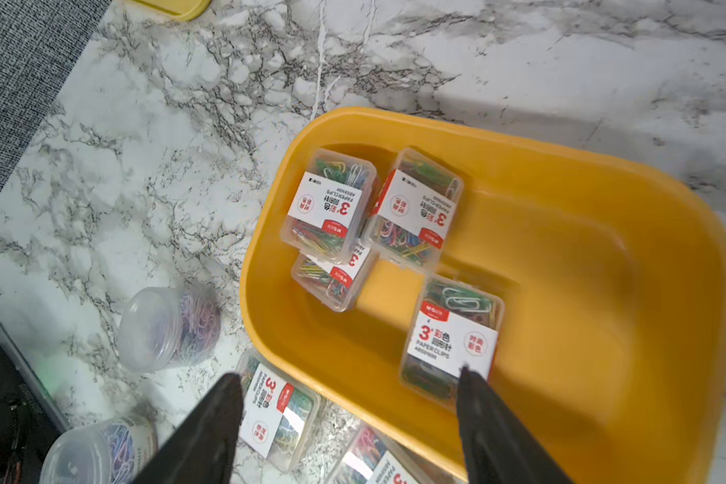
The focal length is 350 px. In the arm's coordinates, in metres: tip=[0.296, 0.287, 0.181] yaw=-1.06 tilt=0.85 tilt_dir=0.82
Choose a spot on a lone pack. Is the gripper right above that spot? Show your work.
Lone pack: at (450, 326)
Where the gripper would land: (424, 358)
Error right in the image ~ 0.017 m
Error up in the image ~ 0.018 m
Image right, in the arm's axes = (cos(yaw), sin(yaw)) = (cos(-1.06), sin(-1.06)) = (0.489, -0.872)
Image up, in the arm's axes = (-sin(yaw), cos(yaw)) = (0.872, 0.489)
Move = error right * image right + error up * image up = 0.017 * (0.489, -0.872) + 0.018 * (0.872, 0.489) = (0.024, -0.006) m
Target = tip + move = (0.296, 0.287) + (0.024, -0.006) = (0.320, 0.281) m
Distance to move = sqrt(0.024**2 + (-0.006)**2) = 0.025 m
Lined up (within 0.02 m)? 0.025 >= 0.02, so no
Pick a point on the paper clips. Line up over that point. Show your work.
Paper clips: at (414, 209)
Where the gripper would land: (424, 358)
Error right in the image ~ 0.001 m
Error up in the image ~ 0.087 m
Image right, in the arm's axes = (cos(yaw), sin(yaw)) = (cos(-1.06), sin(-1.06)) = (0.489, -0.872)
Image up, in the arm's axes = (-sin(yaw), cos(yaw)) = (0.872, 0.489)
Move = error right * image right + error up * image up = 0.001 * (0.489, -0.872) + 0.087 * (0.872, 0.489) = (0.076, 0.042) m
Target = tip + move = (0.296, 0.287) + (0.076, 0.042) = (0.372, 0.329) m
Distance to move = sqrt(0.076**2 + 0.042**2) = 0.087 m
Lined up to begin with (within 0.02 m)? 0.087 >= 0.02, so no
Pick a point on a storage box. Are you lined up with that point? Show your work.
Storage box: at (647, 326)
Where the gripper would land: (424, 358)
Error right in the image ~ 0.123 m
Error up in the image ~ 0.018 m
Image right, in the arm's axes = (cos(yaw), sin(yaw)) = (cos(-1.06), sin(-1.06)) = (0.489, -0.872)
Image up, in the arm's axes = (-sin(yaw), cos(yaw)) = (0.872, 0.489)
Move = error right * image right + error up * image up = 0.123 * (0.489, -0.872) + 0.018 * (0.872, 0.489) = (0.076, -0.098) m
Target = tip + move = (0.296, 0.287) + (0.076, -0.098) = (0.372, 0.189) m
Distance to move = sqrt(0.076**2 + (-0.098)**2) = 0.124 m
Lined up (within 0.02 m)? 0.124 >= 0.02, so no
